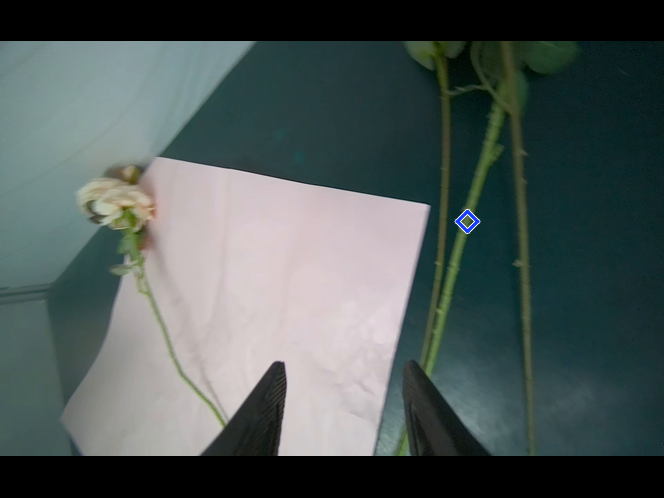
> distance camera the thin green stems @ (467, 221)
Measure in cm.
The depth of the thin green stems @ (467, 221) is 20.5 cm.
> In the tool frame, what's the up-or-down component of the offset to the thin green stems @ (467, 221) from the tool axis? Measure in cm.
In the eye-in-hand camera, the up/down gap between the gripper's aim and the thin green stems @ (467, 221) is 1.0 cm up.
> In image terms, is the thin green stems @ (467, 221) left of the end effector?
No
